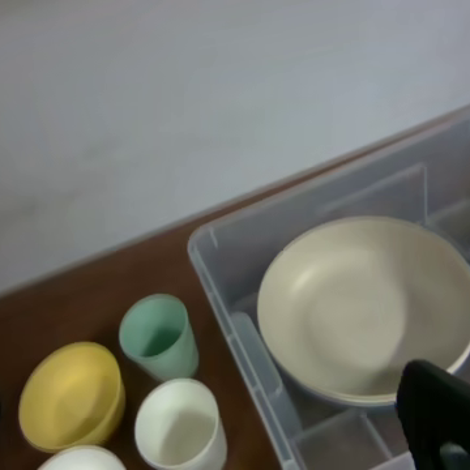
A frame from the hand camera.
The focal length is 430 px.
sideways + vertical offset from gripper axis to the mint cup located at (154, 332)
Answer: left: 52 millimeters, down: 234 millimeters
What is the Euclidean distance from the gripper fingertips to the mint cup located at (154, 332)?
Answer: 392 millimeters
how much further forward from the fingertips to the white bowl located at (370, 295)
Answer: 320 millimeters
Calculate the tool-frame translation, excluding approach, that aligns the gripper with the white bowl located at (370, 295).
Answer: right: 186 millimeters, down: 192 millimeters
